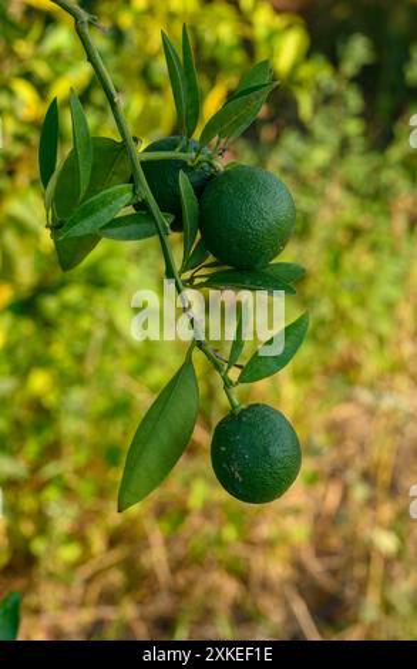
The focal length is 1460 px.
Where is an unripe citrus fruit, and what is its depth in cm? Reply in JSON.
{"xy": [246, 217], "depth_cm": 75.6}
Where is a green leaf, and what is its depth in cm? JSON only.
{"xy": [161, 437], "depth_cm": 74.5}
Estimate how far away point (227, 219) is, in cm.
75.6
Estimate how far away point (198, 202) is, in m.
0.78
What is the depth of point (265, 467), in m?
0.76
